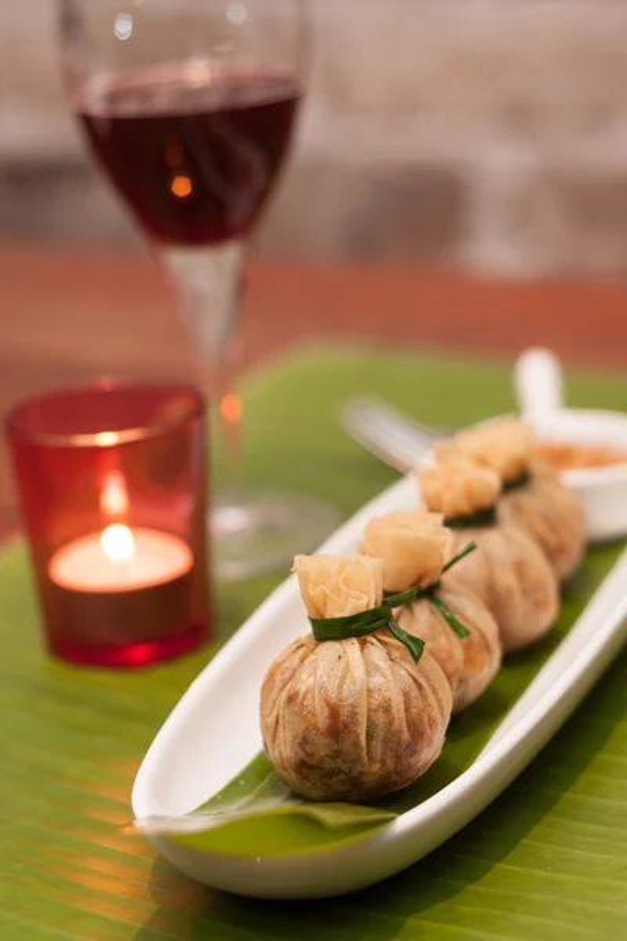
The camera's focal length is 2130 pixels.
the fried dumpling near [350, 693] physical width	4.4 cm.
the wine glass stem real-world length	8.1 cm.
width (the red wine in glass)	6.3 cm.
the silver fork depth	76.3 cm.
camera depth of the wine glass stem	73.0 cm.
